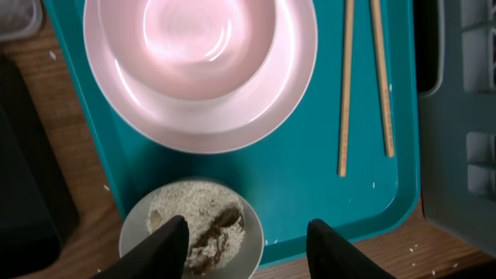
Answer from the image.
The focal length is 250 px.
Prompt: gripper pushed 280 millimeters where it points... still short of the small pale pink round bowl at [190, 45]?
a. No b. Yes
Response: a.

Prompt: In tool terms, how much left/right and up/down until the tool tip points at the small pale pink round bowl at [190, 45]?
a. 50 millimeters to the left / 51 millimeters down b. 50 millimeters to the right / 51 millimeters up c. 50 millimeters to the left / 51 millimeters up d. 50 millimeters to the right / 51 millimeters down
Response: c.

